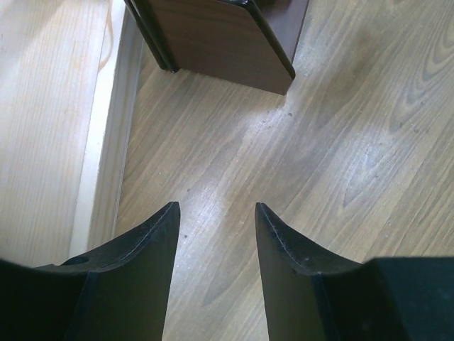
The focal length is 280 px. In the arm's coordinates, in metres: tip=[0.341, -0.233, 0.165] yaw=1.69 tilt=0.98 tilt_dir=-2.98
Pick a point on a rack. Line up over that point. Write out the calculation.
Rack: pixel (220, 50)
Where the gripper would land: (232, 205)
Error right in the image ≈ -0.006 m
Error up in the image ≈ 0.131 m
Image right, in the arm's axes = (cos(yaw), sin(yaw)) = (cos(1.69), sin(1.69)) = (-0.119, 0.993)
Image up, in the arm's axes = (-sin(yaw), cos(yaw)) = (-0.993, -0.119)
Move = error right × image right + error up × image up = -0.006 × (-0.119, 0.993) + 0.131 × (-0.993, -0.119) = (-0.129, -0.022) m
New position = tip + move = (0.341, -0.233) + (-0.129, -0.022) = (0.212, -0.255) m
Distance to move = √((-0.129)² + (-0.022)²) = 0.131 m
Lined up already (within 0.02 m)? 0.131 ≥ 0.02, so no
